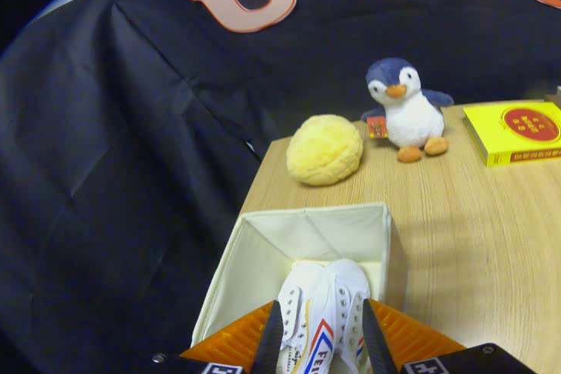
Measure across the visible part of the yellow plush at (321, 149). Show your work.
Physical size: about 14.6 cm
Edges: (287, 149), (362, 149)
Apparent size = 362 - 287 = 75 px
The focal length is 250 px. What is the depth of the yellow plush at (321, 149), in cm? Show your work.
Distance = focal length * physical size / apparent size = 250 * 14.6 / 75 = 48.7 cm
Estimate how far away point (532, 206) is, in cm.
29.4
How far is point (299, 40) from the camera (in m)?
0.565
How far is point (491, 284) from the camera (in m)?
0.263
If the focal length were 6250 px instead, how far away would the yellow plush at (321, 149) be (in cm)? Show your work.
Distance = focal length * physical size / apparent size = 6250 * 14.6 / 75 = 1216.7 cm
